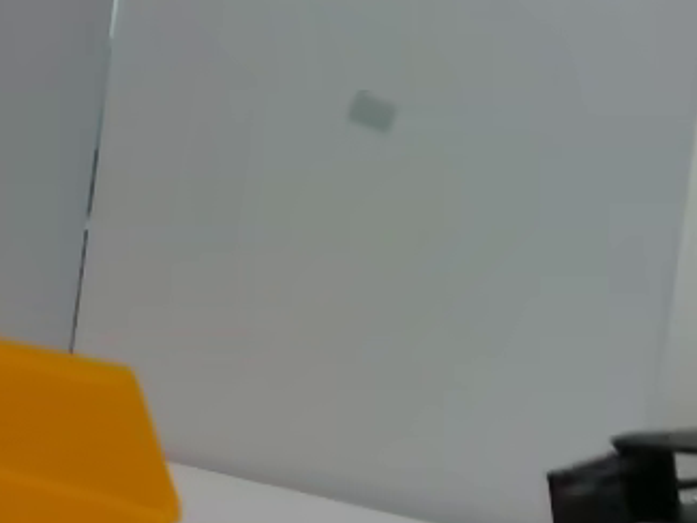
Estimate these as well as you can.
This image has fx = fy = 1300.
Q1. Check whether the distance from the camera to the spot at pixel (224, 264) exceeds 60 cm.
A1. yes

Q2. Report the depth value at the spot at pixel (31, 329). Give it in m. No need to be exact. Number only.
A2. 0.87

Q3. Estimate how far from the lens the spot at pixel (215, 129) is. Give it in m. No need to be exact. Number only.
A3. 0.90

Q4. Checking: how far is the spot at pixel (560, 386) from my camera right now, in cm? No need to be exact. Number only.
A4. 85

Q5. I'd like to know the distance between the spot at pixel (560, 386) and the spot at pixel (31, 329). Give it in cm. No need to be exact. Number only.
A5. 35

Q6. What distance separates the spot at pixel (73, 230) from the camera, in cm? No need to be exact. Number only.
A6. 91

